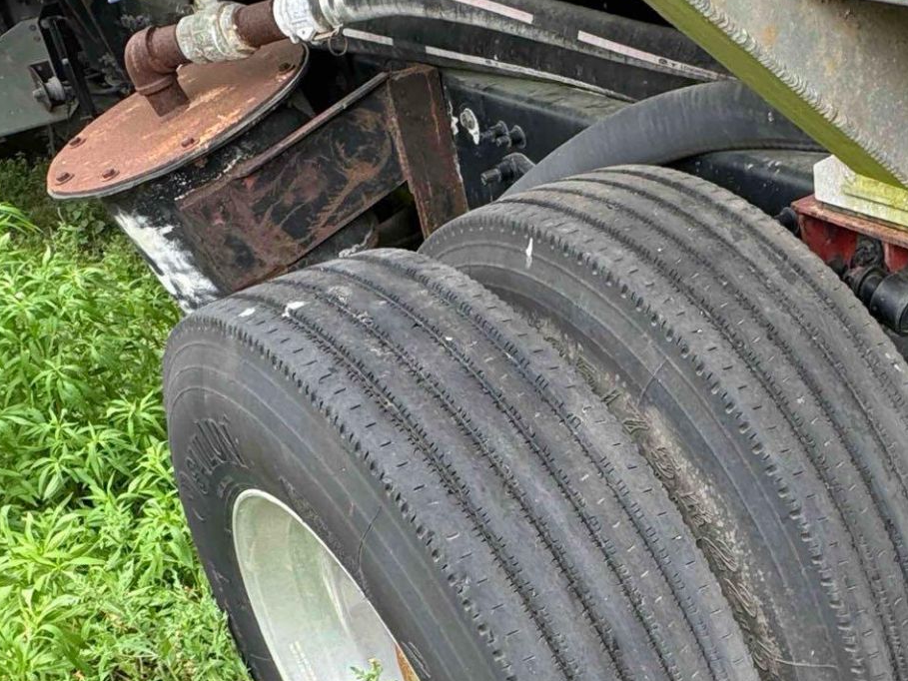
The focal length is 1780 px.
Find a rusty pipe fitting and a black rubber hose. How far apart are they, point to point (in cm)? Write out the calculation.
Rusty pipe fitting: pixel (197, 46), depth ≈ 253.0 cm
Black rubber hose: pixel (526, 29), depth ≈ 195.1 cm
Difference in the image plane ≈ 53.9 cm
Depth difference = 253.0 − 195.1 = 57.9 cm
Straight-line distance = √(difference in the image plane² + depth difference²) = √(53.9² + 57.9²) = 79.1 cm
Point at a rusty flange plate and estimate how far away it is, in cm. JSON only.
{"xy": [179, 132], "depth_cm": 255.8}
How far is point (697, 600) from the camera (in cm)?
153.6
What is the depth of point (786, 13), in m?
1.393
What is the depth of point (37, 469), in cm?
243.5
